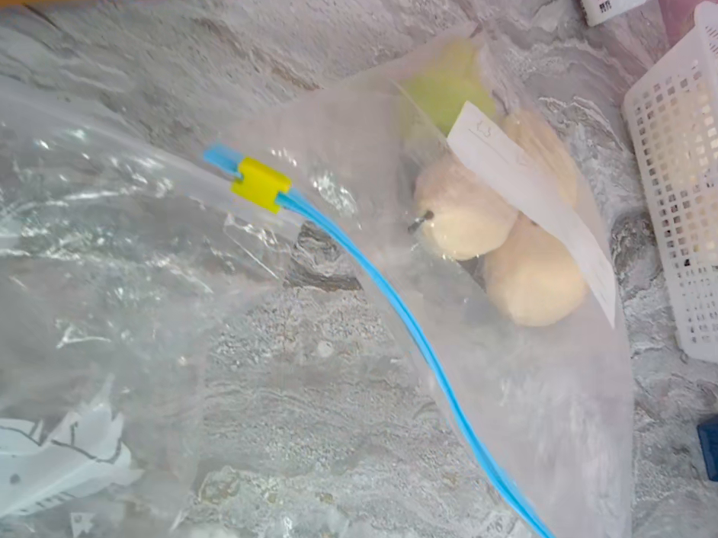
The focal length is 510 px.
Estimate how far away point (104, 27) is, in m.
0.28
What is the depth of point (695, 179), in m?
0.49
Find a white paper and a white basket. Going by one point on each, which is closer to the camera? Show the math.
White paper: at (485, 148), depth ≈ 27.7 cm
White basket: at (709, 174), depth ≈ 47.9 cm
Compare the depths: 27.7 < 47.9
Closer: white paper
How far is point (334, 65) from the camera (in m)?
0.37
